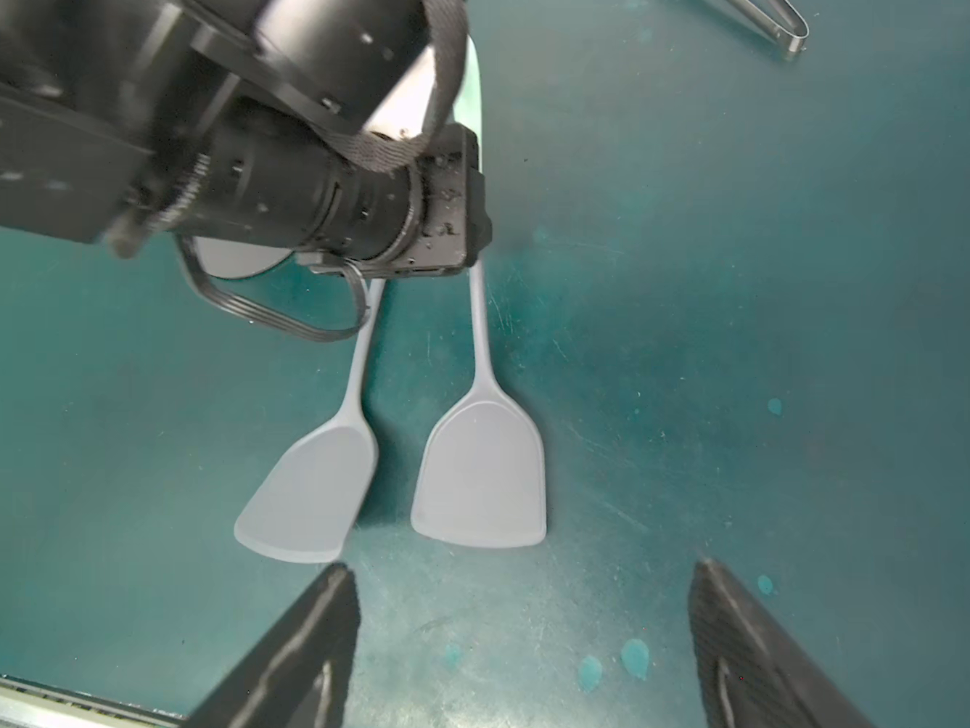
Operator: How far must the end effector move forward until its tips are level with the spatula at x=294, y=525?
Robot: Around 17.1 cm forward.
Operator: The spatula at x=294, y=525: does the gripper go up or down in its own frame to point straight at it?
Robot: Move the gripper down.
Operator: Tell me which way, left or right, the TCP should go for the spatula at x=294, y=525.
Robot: Going by the photo, left.
